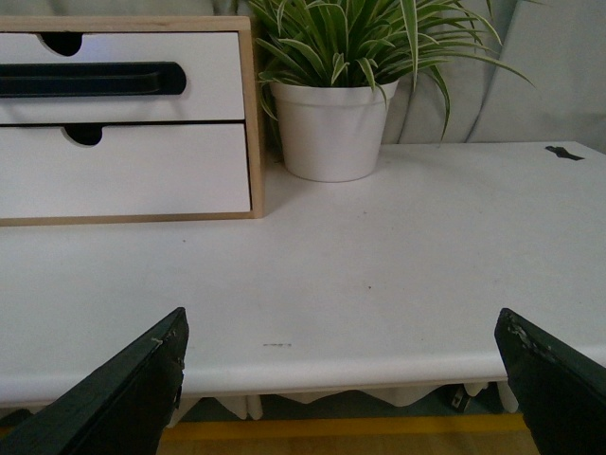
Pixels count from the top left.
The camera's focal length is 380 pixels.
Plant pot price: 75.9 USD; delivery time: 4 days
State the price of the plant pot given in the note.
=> The plant pot's price is 75.9 USD.
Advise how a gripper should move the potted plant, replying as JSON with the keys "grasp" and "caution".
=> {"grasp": "hold the pot firmly by its sides or rim", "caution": "keep it upright and avoid crushing or pulling the leaves"}
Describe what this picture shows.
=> A robot gripper's dark fingers frame a white tabletop holding a leafy plant in a white pot and a wood-edged unit with white drawers.
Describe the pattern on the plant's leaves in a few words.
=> Green with pale lengthwise stripes
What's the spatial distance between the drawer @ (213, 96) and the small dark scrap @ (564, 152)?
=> 59.8 centimeters
